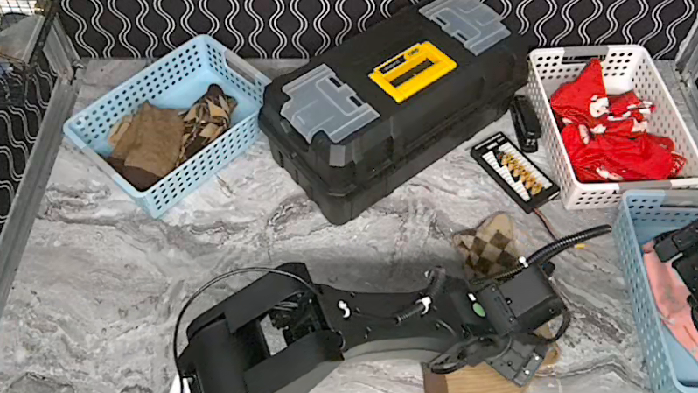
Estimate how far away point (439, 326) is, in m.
0.610
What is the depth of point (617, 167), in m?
1.010
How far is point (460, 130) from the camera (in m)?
1.003
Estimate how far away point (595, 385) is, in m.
0.866
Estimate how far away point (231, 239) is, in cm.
100.0
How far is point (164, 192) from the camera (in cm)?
98.7
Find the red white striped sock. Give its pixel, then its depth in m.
(610, 155), 1.001 m
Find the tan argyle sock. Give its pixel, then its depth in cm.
(211, 115), 106.4 cm
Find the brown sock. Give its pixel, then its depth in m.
(144, 143), 1.005 m
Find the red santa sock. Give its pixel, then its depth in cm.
(584, 117), 103.4 cm
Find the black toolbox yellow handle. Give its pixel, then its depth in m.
(328, 122), 0.909 m
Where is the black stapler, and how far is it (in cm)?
(525, 121), 110.2 cm
